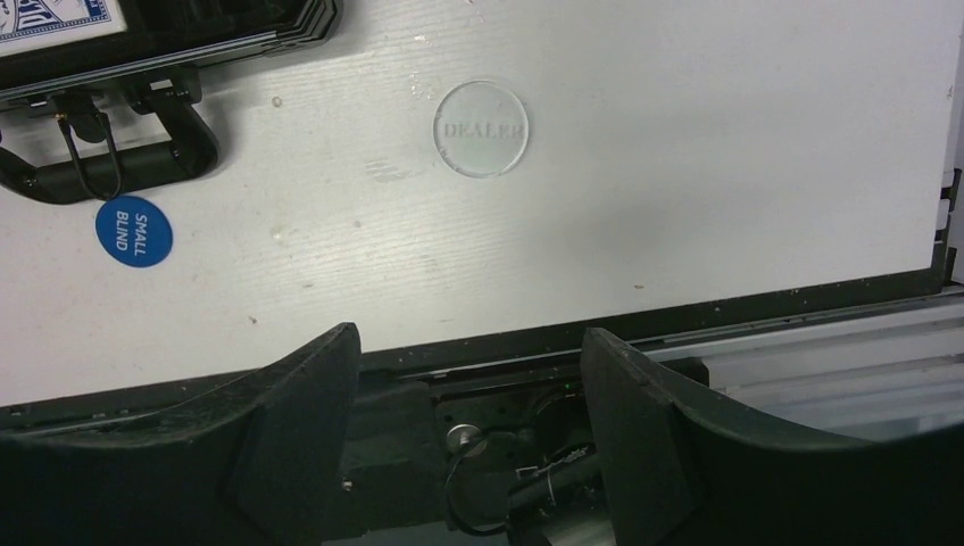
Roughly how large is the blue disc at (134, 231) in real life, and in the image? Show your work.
Physical size ~ 5.1 cm
Edges: (97, 231), (172, 231)
Size in pixels = 172 - 97 = 75 px
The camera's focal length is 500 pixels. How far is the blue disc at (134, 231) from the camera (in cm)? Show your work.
Depth = focal length * physical size / size in pixels = 500 * 5.1 / 75 = 34.0 cm
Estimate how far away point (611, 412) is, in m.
0.114
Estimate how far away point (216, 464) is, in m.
0.067
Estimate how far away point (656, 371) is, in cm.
10.3
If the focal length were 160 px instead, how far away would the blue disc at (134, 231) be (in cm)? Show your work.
Depth = focal length * physical size / size in pixels = 160 * 5.1 / 75 = 10.9 cm
